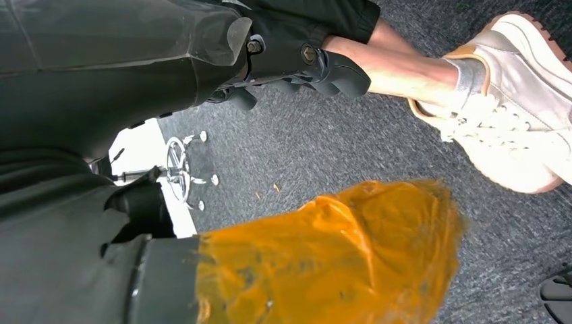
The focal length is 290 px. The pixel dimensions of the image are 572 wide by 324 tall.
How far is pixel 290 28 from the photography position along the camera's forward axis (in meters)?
0.372

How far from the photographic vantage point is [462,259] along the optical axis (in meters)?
0.469

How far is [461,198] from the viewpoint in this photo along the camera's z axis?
46.7 centimetres

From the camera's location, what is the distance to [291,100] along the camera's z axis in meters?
0.748

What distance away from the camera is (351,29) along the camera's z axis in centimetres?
37.7
